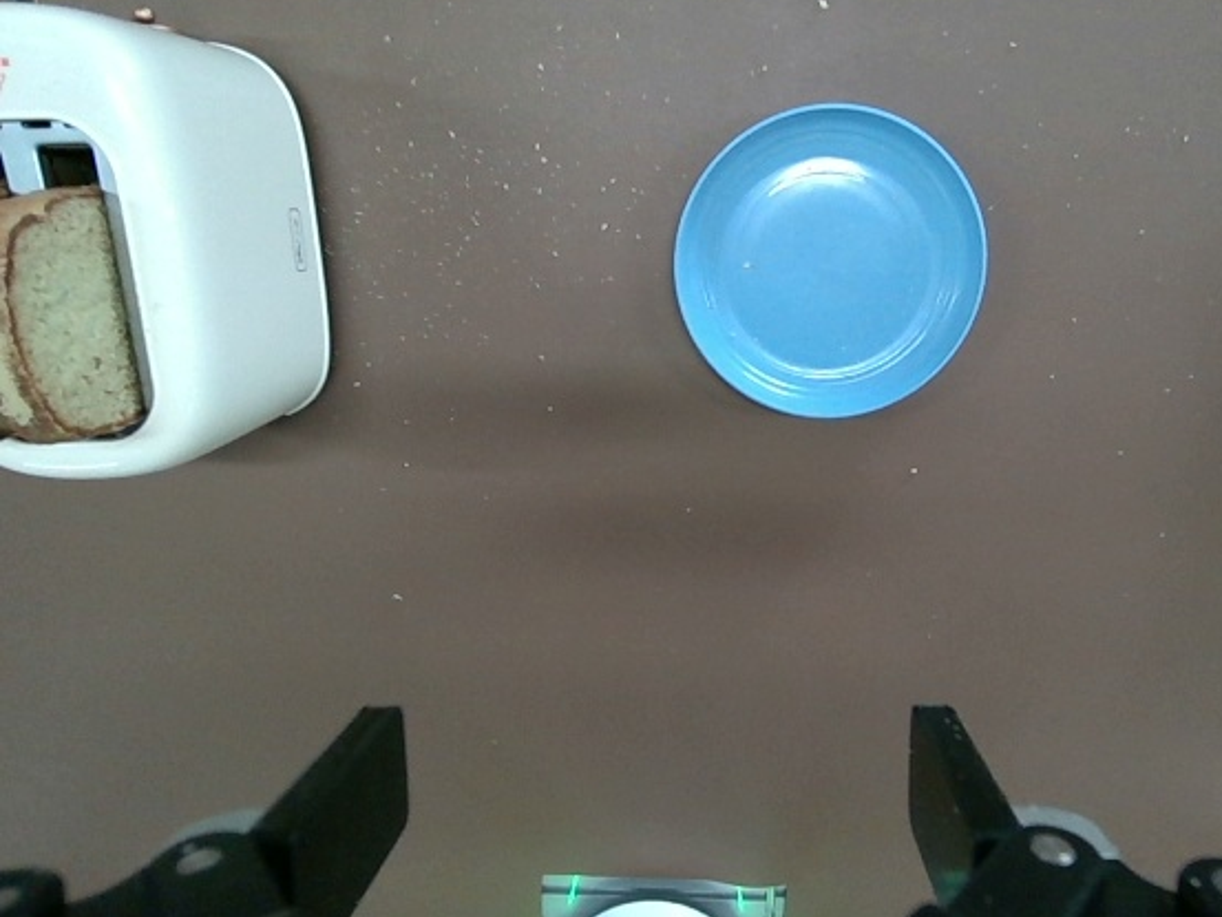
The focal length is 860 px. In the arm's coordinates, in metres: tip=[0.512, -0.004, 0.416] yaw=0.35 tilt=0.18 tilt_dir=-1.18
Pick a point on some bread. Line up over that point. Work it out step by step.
Bread: at (71, 385)
Going straight down, the gripper lands at: (693, 332)
Offset right in the image: about -0.267 m
Offset up in the image: about 0.018 m, after correcting for the viewing angle (in raw pixels, the point is below the landing spot)
Image right, in the arm's axes = (cos(yaw), sin(yaw)) = (cos(0.35), sin(0.35)) = (0.939, 0.343)
Image up, in the arm's axes = (-sin(yaw), cos(yaw)) = (-0.343, 0.939)
Move = offset right * image right + offset up * image up = -0.267 * (0.939, 0.343) + 0.018 * (-0.343, 0.939) = (-0.257, -0.075) m
Goal = tip + move = (0.512, -0.004) + (-0.257, -0.075) = (0.255, -0.079) m
Distance to move = sqrt((-0.257)^2 + (-0.075)^2) = 0.268 m
Lined up before the move (within 0.02 m)? 0.268 >= 0.02, so no
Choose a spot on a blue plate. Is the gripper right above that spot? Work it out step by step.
Blue plate: at (831, 235)
Going straight down, the gripper lands at: (693, 332)
Offset right in the image: about 0.091 m
Offset up in the image: about 0.058 m
Image right, in the arm's axes = (cos(yaw), sin(yaw)) = (cos(0.35), sin(0.35)) = (0.939, 0.343)
Image up, in the arm's axes = (-sin(yaw), cos(yaw)) = (-0.343, 0.939)
Move = offset right * image right + offset up * image up = 0.091 * (0.939, 0.343) + 0.058 * (-0.343, 0.939) = (0.066, 0.086) m
Goal = tip + move = (0.512, -0.004) + (0.066, 0.086) = (0.578, 0.082) m
Distance to move = sqrt(0.066^2 + 0.086^2) = 0.108 m
Lined up (within 0.02 m)? 0.108 >= 0.02, so no
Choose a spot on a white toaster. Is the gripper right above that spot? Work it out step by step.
White toaster: at (188, 127)
Going straight down, the gripper lands at: (693, 332)
Offset right in the image: about -0.239 m
Offset up in the image: about 0.128 m
Image right, in the arm's axes = (cos(yaw), sin(yaw)) = (cos(0.35), sin(0.35)) = (0.939, 0.343)
Image up, in the arm's axes = (-sin(yaw), cos(yaw)) = (-0.343, 0.939)
Move = offset right * image right + offset up * image up = -0.239 * (0.939, 0.343) + 0.128 * (-0.343, 0.939) = (-0.268, 0.038) m
Goal = tip + move = (0.512, -0.004) + (-0.268, 0.038) = (0.244, 0.034) m
Distance to move = sqrt((-0.268)^2 + 0.038^2) = 0.271 m
Lined up (within 0.02 m)? 0.271 >= 0.02, so no
